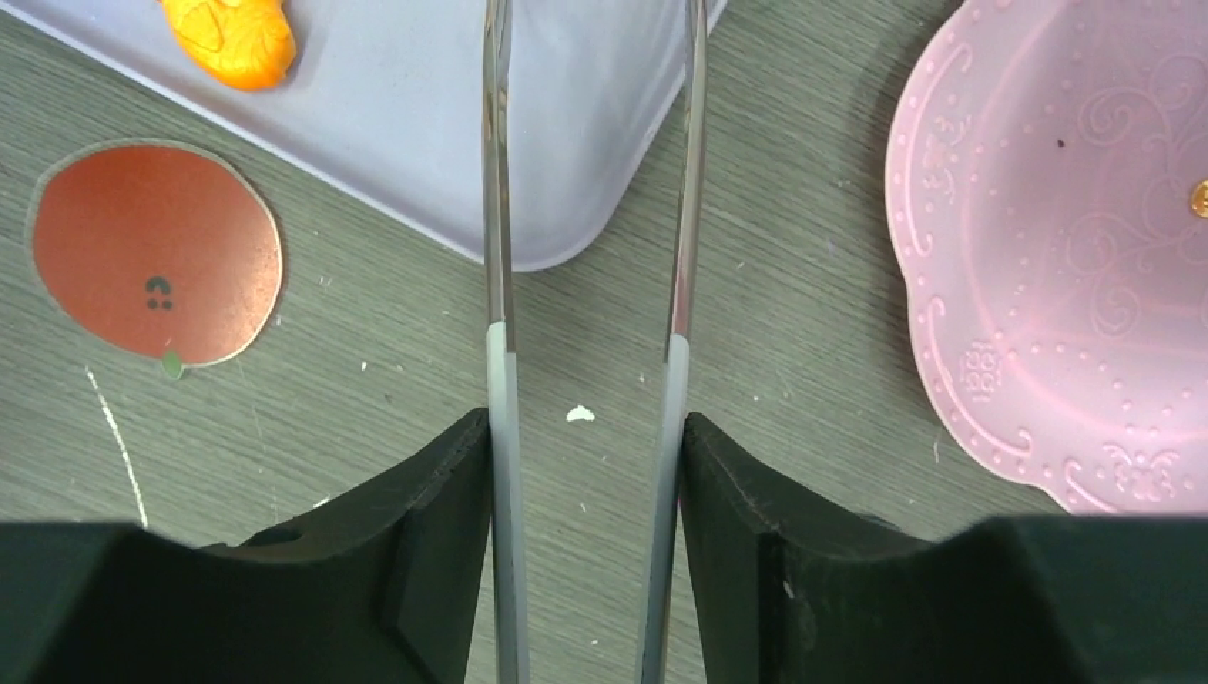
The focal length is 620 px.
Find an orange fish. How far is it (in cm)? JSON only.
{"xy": [232, 32], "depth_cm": 19.1}
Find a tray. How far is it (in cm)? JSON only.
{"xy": [371, 121], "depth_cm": 21.3}
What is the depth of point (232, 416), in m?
0.23
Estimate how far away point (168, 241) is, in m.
0.22
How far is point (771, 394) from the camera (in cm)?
23.8
